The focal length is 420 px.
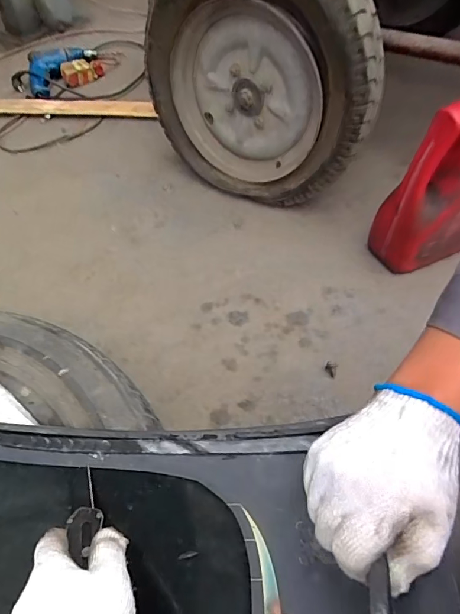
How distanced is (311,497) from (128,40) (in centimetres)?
169.0

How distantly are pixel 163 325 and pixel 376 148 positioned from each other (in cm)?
66.5

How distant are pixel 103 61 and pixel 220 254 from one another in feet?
3.069

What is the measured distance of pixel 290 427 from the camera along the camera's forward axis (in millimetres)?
382

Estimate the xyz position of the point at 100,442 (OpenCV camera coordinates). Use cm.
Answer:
(-12.8, 13.5, 39.2)

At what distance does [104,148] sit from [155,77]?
274 mm

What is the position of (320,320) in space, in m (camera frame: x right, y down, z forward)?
(0.158, 0.031, 0.783)

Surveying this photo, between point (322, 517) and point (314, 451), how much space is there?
4.5 centimetres

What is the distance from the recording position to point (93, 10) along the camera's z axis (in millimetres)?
1588

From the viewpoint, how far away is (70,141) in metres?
1.171

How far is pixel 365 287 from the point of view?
835mm

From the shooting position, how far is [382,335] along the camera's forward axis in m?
0.747

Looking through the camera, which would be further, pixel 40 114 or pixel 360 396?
pixel 40 114

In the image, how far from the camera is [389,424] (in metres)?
0.291

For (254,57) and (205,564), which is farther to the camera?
(254,57)

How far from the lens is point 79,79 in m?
1.349

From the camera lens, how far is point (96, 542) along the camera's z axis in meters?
0.298

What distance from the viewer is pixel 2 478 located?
379mm

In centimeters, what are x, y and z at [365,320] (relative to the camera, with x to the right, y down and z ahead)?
(23.2, 3.2, 76.8)

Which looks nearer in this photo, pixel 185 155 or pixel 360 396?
pixel 360 396

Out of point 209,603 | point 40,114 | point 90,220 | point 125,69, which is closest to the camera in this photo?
point 209,603

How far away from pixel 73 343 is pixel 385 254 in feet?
1.967

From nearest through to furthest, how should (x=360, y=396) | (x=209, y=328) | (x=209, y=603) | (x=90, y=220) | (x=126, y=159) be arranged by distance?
(x=209, y=603) → (x=360, y=396) → (x=209, y=328) → (x=90, y=220) → (x=126, y=159)
